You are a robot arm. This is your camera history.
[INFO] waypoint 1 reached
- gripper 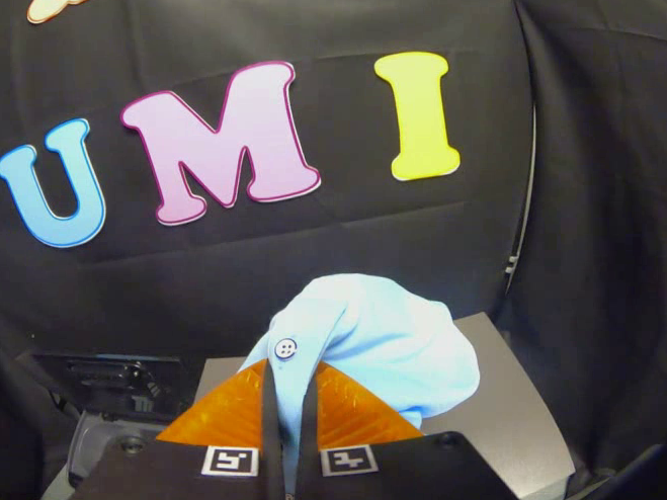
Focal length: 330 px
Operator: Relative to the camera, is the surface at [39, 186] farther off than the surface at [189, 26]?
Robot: Yes
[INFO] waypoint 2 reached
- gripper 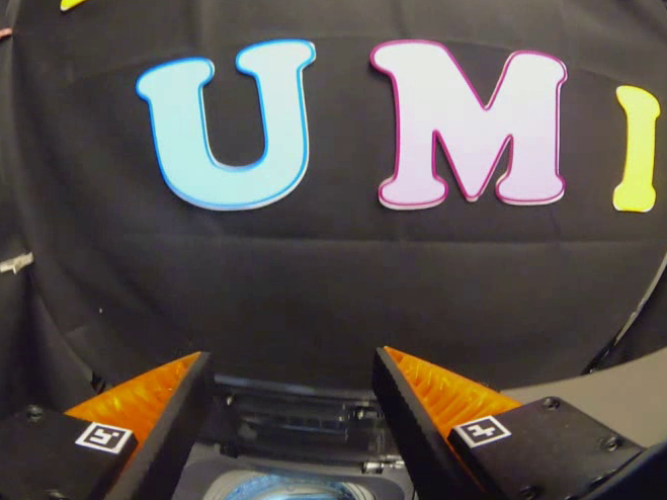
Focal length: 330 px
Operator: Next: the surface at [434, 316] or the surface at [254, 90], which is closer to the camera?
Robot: The surface at [254, 90]
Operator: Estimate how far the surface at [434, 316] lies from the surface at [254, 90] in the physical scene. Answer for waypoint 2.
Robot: 59.5 cm
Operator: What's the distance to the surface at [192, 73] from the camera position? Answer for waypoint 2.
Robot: 46.0 cm
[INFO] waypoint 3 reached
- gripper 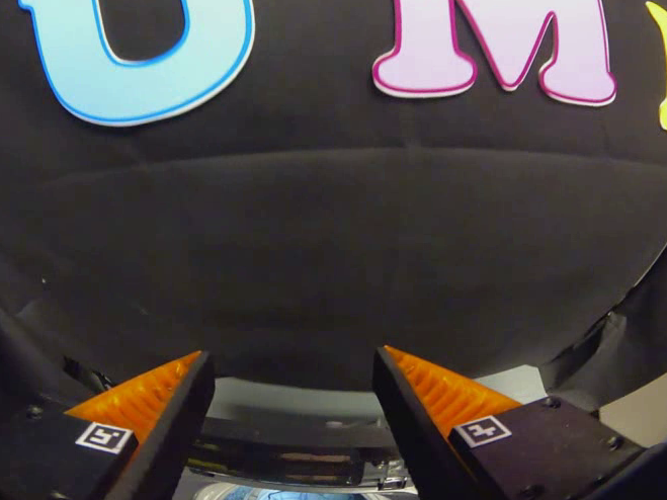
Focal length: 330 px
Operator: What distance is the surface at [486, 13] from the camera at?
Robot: 24.3 cm
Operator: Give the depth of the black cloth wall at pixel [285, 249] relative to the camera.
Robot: 45.8 cm
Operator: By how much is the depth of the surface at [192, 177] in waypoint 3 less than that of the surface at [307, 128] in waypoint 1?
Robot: 19.8 cm
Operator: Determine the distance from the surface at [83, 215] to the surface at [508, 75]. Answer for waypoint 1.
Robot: 108.5 cm
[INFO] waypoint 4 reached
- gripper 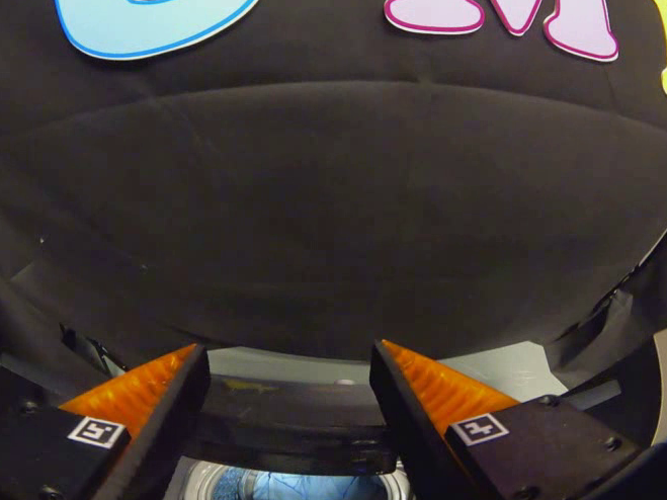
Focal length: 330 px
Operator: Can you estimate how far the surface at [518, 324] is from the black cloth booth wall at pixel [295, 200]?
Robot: 53.4 cm
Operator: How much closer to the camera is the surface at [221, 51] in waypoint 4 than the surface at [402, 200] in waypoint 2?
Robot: 26.1 cm
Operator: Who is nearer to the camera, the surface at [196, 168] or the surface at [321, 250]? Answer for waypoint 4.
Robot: The surface at [196, 168]
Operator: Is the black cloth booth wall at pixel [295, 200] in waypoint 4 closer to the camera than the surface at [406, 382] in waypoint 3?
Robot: No
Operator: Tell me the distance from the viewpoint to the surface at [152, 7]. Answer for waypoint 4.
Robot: 22.5 cm
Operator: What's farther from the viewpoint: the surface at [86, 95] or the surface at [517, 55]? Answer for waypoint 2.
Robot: The surface at [86, 95]
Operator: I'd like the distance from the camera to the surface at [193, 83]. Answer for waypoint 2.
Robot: 47.0 cm
